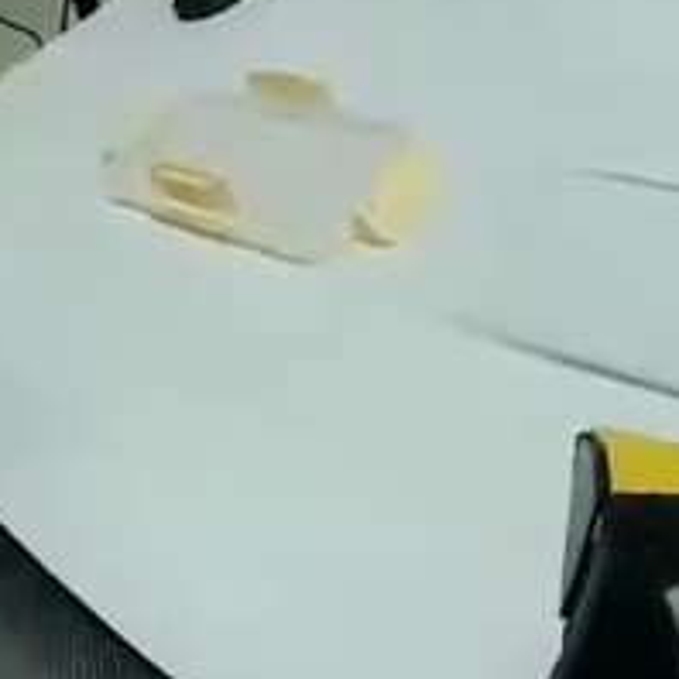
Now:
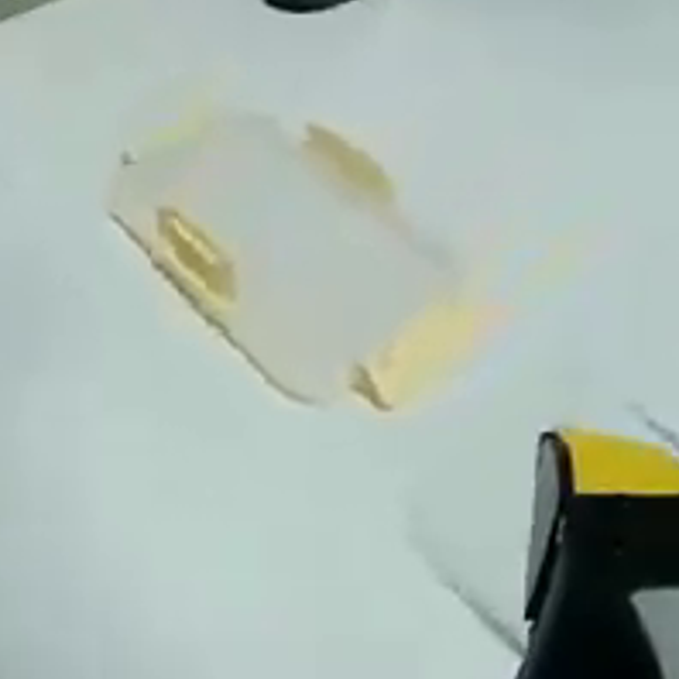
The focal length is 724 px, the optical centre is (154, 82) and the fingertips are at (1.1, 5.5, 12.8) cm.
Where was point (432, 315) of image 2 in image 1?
[396, 168]
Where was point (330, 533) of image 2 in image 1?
[376, 340]
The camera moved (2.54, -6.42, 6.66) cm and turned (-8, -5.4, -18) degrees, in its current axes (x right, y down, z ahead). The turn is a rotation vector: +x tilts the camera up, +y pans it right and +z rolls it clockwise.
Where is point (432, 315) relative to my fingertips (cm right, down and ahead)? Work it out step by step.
Match in image 1: (396, 168)
Lens distortion: too large to triangulate
Estimated depth ≈ 29.0 cm
Right of the camera ≈ 12.2 cm
Down from the camera ≈ 10.3 cm
Offset = (right, down, depth) − fingertips = (12.2, 10.3, 29.0) − (1.1, 5.5, 12.8) = (11.1, 4.8, 16.2) cm
Between the fingers? no
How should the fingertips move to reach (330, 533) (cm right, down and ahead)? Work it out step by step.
Match in image 1: (376, 340)
Lens distortion: too large to triangulate
Estimated depth ≈ 21.6 cm
Right of the camera ≈ 6.3 cm
Down from the camera ≈ 16.1 cm
Offset = (right, down, depth) − fingertips = (6.3, 16.1, 21.6) − (1.1, 5.5, 12.8) = (5.2, 10.6, 8.8) cm
Between the fingers? no
